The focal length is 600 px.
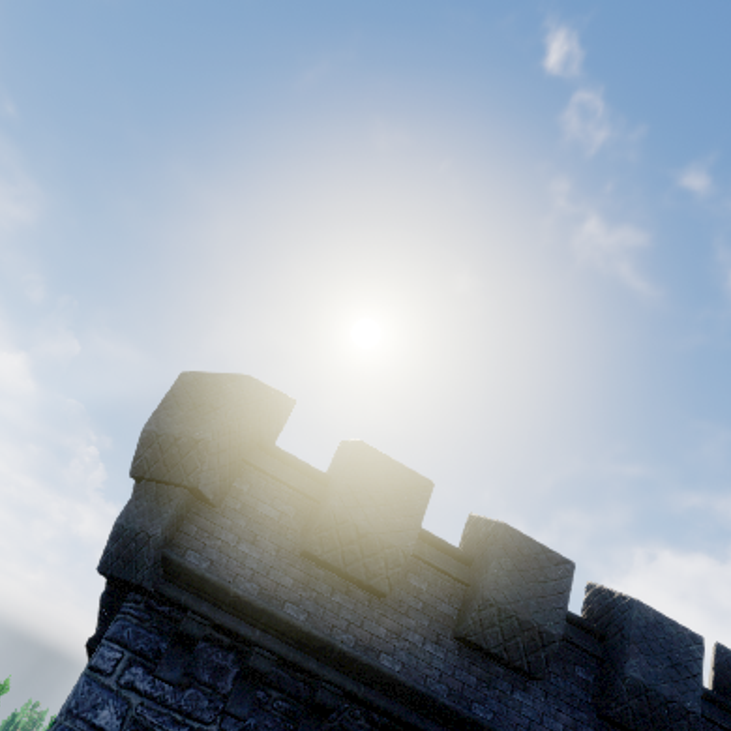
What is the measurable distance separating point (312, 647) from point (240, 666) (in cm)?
98

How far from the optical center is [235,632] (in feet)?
24.3

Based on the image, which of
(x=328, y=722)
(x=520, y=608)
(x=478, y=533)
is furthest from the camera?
(x=478, y=533)

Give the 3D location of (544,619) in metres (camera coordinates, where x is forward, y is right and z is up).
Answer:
(8.57, 2.54, -3.76)

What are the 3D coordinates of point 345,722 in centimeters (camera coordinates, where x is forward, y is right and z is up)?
(776, -28, -493)

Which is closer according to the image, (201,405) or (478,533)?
(201,405)

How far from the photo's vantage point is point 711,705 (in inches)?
381

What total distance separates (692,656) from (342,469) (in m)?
6.19

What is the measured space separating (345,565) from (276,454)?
1896 mm

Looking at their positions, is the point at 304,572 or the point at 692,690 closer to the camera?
the point at 304,572

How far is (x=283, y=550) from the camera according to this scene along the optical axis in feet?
26.5

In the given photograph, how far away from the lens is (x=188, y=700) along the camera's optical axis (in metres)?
7.14

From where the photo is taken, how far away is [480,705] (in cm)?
813

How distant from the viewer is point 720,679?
33.5 feet

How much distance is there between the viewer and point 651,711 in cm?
871

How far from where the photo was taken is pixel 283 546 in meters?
8.08

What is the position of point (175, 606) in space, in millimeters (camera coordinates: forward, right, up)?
(7439, -2505, -3238)

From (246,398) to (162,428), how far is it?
1.27 metres

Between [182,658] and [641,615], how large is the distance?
271 inches

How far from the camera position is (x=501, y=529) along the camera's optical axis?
9.03m

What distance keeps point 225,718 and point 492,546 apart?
14.5ft

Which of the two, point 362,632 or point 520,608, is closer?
point 362,632

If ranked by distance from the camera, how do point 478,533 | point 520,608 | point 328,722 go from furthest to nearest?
point 478,533
point 520,608
point 328,722
